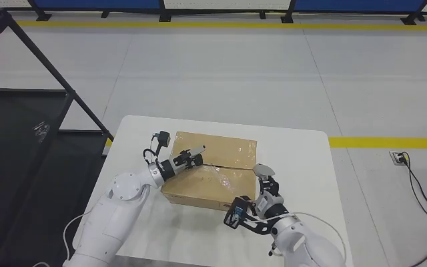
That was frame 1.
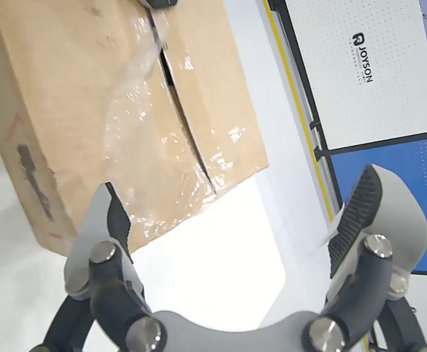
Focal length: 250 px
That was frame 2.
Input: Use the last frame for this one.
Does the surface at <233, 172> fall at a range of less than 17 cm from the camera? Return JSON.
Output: {"answer": false}
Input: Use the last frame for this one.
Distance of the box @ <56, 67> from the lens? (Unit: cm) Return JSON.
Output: {"answer_cm": 16.8}
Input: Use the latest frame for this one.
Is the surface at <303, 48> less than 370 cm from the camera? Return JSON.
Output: {"answer": true}
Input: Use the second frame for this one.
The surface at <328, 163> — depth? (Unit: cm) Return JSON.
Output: {"answer_cm": 248.6}
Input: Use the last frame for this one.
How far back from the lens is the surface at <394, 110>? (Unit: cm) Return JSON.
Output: {"answer_cm": 186.2}
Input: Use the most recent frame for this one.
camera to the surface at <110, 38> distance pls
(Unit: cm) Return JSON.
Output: {"answer_cm": 19.2}
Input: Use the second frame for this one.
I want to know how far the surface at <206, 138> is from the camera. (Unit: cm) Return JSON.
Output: {"answer_cm": 25.0}
